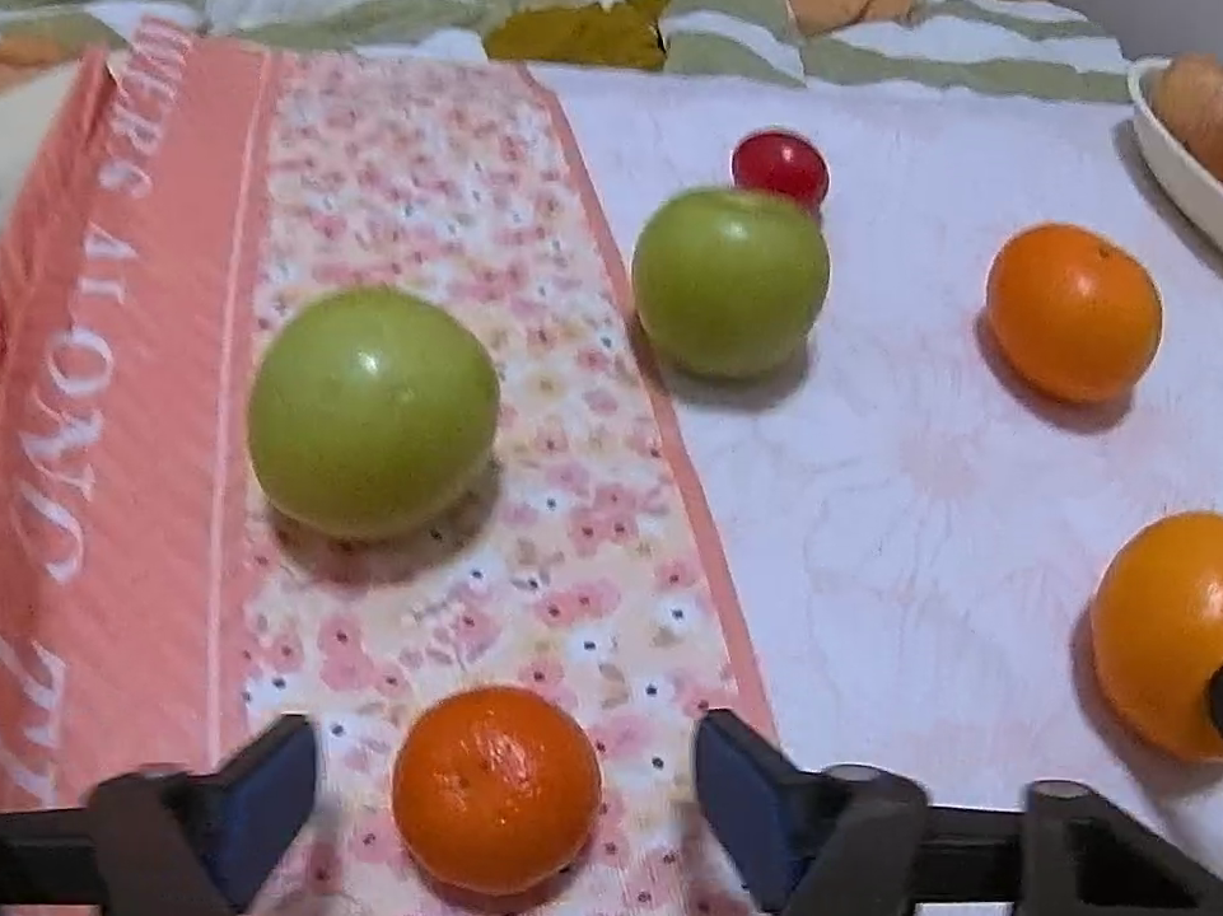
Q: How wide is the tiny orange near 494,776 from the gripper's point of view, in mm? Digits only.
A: 36
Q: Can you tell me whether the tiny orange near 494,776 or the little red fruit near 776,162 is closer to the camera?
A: tiny orange
